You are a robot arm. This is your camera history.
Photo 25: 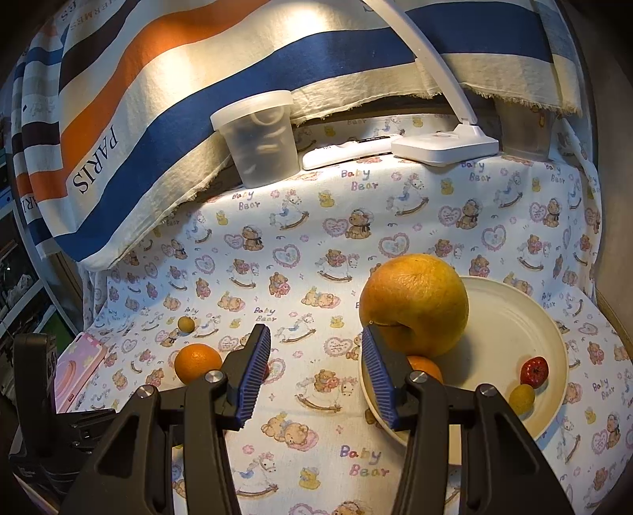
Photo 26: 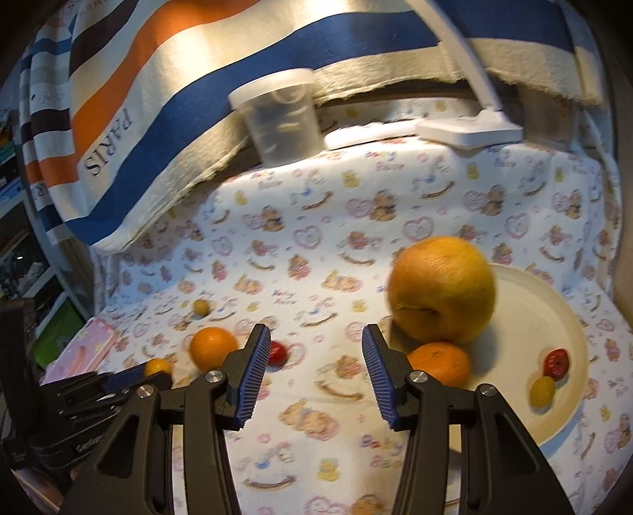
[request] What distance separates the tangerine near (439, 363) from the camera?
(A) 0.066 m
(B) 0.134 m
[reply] B
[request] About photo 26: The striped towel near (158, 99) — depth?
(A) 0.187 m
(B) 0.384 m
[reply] A
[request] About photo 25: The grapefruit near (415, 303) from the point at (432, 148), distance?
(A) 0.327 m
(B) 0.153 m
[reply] B
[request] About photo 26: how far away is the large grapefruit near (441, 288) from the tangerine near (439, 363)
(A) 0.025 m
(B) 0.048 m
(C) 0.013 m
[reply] B
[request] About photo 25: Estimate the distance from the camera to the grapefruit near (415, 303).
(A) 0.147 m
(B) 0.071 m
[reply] A
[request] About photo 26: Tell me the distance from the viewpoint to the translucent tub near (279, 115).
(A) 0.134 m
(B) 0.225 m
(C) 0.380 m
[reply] B
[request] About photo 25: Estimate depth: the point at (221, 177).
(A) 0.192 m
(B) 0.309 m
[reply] B
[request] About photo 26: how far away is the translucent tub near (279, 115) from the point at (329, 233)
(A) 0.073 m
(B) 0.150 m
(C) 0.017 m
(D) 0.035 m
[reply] B
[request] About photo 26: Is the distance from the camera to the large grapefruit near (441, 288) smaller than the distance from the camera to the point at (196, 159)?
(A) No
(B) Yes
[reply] B
